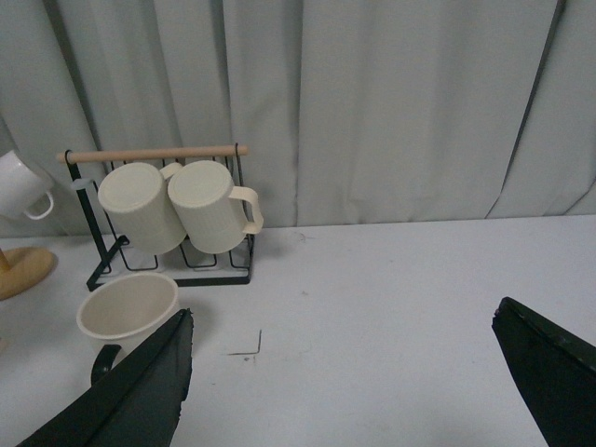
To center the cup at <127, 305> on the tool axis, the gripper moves 8 in to the left and 8 in down.
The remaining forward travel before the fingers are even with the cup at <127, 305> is 9 in.
